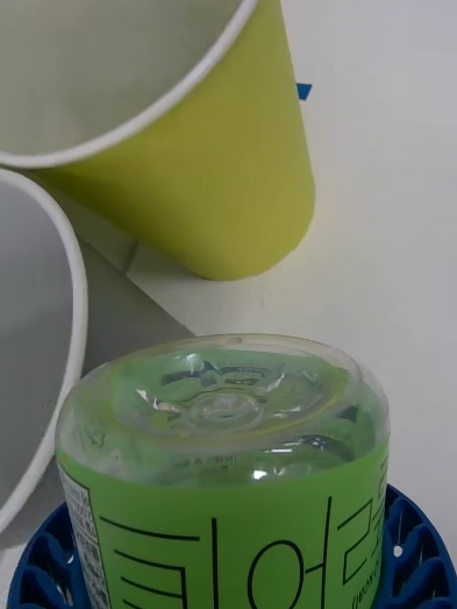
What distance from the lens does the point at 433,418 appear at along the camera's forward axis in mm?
324

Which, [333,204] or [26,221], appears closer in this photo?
[26,221]

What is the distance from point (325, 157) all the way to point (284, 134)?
0.154 m

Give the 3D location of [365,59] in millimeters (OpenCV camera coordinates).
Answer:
(131, -232, 441)

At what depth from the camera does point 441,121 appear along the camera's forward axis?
394mm

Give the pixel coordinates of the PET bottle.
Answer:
(223, 500)

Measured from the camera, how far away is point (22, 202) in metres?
0.234

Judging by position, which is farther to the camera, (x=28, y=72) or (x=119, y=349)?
(x=28, y=72)

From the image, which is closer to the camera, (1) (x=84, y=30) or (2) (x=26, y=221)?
(2) (x=26, y=221)

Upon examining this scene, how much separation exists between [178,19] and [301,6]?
239 mm

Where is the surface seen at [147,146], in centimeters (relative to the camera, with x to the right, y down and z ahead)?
(-3.8, -7.3, 21.6)

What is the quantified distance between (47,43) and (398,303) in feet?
1.028

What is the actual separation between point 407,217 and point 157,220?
215 mm

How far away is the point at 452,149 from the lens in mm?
382

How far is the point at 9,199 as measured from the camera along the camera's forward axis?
0.786 ft

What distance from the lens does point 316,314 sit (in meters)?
0.382

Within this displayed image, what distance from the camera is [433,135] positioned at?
0.393m

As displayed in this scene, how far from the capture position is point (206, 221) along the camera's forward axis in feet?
0.985
